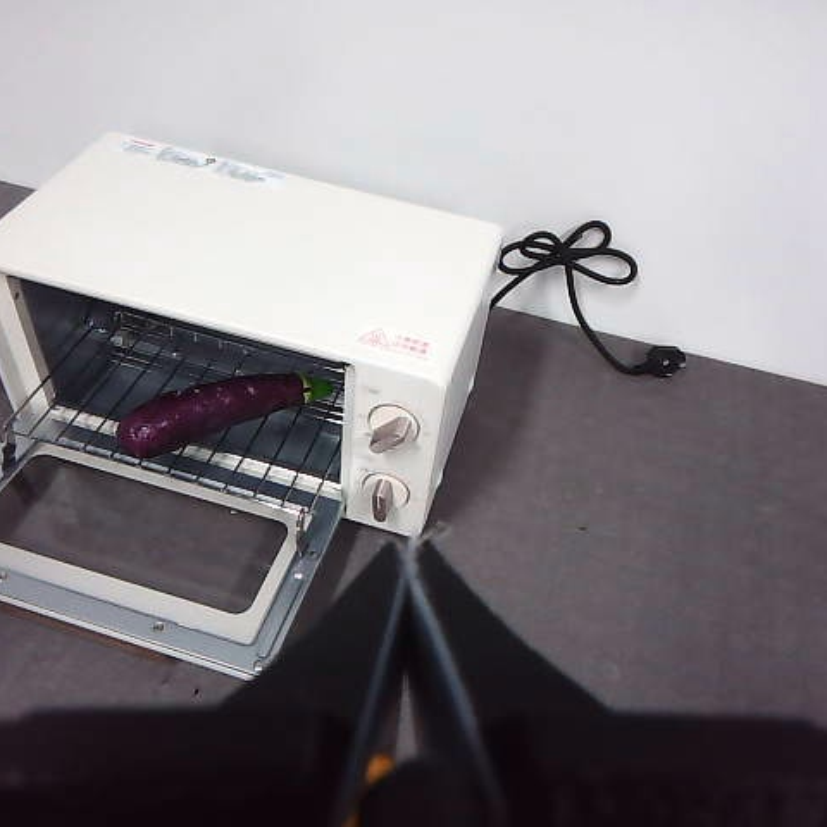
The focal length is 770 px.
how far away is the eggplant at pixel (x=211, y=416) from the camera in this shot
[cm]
59.3 centimeters
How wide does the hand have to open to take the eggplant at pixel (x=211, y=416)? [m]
0.037 meters
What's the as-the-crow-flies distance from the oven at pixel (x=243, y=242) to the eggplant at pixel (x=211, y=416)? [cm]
13.6 centimeters
